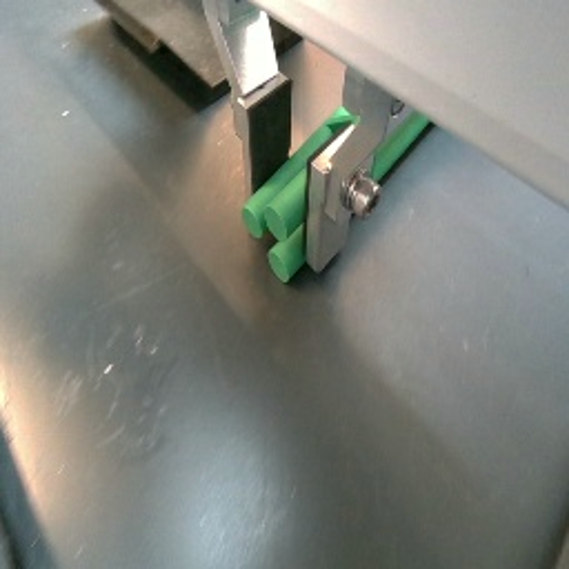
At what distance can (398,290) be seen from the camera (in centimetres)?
14.2

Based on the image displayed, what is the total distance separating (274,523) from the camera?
0.106 m

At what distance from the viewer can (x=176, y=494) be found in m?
0.110

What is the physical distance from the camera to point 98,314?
140mm

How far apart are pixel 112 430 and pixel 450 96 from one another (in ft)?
0.405

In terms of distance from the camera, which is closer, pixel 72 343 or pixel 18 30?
pixel 72 343

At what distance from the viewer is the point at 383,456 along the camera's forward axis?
0.114m

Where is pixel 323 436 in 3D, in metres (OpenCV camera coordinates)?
(0.015, 0.039, 0.117)

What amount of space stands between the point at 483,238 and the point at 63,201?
19.8 cm

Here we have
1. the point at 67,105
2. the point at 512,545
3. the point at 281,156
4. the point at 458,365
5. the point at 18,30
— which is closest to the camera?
the point at 512,545

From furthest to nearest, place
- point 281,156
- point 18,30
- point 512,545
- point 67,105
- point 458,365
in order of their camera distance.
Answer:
point 18,30 → point 67,105 → point 281,156 → point 458,365 → point 512,545

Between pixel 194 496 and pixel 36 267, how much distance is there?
0.347ft

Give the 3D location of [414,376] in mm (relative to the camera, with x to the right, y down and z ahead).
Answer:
(50, 25, 126)

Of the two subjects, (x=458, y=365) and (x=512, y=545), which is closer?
(x=512, y=545)

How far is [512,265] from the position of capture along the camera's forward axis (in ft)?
0.480

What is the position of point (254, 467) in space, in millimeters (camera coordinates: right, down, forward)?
(-8, 45, 113)

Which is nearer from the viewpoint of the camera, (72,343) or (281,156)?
(72,343)

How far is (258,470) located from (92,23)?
0.853 feet

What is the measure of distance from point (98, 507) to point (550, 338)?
16.7 centimetres

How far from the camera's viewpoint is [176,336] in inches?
5.31

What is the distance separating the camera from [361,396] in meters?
0.123

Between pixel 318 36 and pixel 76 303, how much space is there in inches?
4.80

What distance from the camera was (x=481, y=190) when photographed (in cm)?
16.6
